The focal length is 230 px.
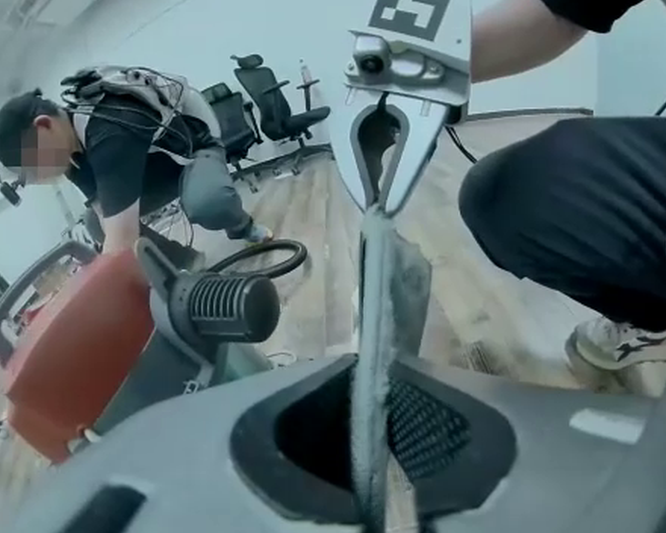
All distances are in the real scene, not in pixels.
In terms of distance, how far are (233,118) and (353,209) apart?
6.117 feet

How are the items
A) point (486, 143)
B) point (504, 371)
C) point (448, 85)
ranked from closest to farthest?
point (448, 85)
point (504, 371)
point (486, 143)

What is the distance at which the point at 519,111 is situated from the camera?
75.73 inches

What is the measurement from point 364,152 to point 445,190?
3.220 ft

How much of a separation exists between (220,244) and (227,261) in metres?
0.305

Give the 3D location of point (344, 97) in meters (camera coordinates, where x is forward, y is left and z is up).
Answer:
(0.165, -0.007, 0.145)

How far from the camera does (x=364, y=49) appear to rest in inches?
4.75

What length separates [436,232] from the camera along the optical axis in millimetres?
772

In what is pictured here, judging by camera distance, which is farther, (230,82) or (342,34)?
(230,82)

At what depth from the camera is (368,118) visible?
166 millimetres

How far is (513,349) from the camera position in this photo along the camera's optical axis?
1.321 feet

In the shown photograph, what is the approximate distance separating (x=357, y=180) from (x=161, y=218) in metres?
2.843

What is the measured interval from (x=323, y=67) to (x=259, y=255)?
2132mm

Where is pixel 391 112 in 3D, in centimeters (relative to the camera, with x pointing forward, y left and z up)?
(15.6, -4.5, 12.5)

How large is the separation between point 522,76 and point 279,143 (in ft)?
10.307

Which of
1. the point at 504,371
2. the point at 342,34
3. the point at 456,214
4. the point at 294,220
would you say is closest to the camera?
the point at 504,371

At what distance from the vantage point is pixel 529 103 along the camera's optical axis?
1846 millimetres

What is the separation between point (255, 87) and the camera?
1632 mm

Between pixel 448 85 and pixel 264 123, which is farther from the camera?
pixel 264 123

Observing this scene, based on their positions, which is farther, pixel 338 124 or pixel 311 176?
pixel 311 176

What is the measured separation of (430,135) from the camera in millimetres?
145

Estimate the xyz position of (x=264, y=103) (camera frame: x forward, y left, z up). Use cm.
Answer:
(167.5, 63.5, 139.6)

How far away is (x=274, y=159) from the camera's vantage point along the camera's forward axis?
247.1 centimetres
